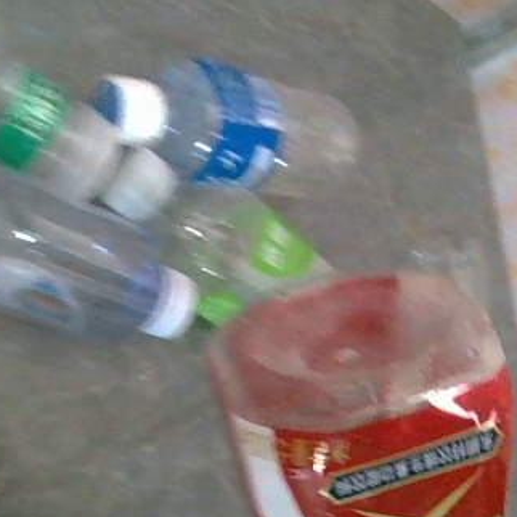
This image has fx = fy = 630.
Determine whether the white cap located at (127, 101) is narrower than 8 cm. (yes/no) -> yes
How far away from the viewer does the crushed red-labelled bottle located at (363, 387) sit? -> 12.8 cm
Determine the distance from the white cap located at (127, 101) to the crushed red-labelled bottle located at (363, 387). -> 20.8 cm
